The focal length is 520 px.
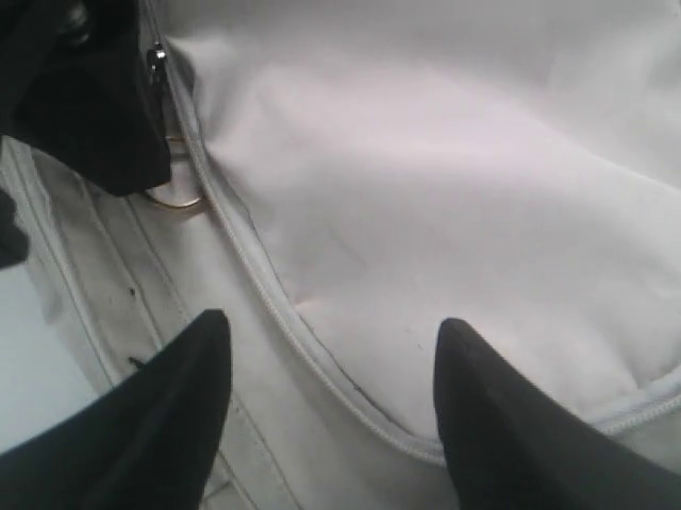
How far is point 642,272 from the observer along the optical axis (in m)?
0.203

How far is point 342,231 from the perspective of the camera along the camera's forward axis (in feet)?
0.672

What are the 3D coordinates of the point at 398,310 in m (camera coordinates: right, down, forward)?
(0.023, 0.031, 0.201)

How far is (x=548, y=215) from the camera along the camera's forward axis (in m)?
0.207

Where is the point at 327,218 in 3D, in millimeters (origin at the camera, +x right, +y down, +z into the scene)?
(-5, -5, 205)

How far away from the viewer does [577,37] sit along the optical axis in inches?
8.96

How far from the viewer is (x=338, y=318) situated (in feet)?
0.660

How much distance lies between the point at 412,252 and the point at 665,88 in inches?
5.22

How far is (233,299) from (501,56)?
0.497ft

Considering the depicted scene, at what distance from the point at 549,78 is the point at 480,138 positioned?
0.138 feet

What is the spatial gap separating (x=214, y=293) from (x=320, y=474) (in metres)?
0.079

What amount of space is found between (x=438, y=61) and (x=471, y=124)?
0.103ft

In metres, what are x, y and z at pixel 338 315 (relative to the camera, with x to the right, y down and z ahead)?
(0.000, 0.032, 0.201)

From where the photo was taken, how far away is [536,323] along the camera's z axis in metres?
0.201

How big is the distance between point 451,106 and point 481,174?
0.035 m

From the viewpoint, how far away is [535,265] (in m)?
0.205

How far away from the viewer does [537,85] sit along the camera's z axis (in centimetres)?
22.6

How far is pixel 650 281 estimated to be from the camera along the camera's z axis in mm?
202
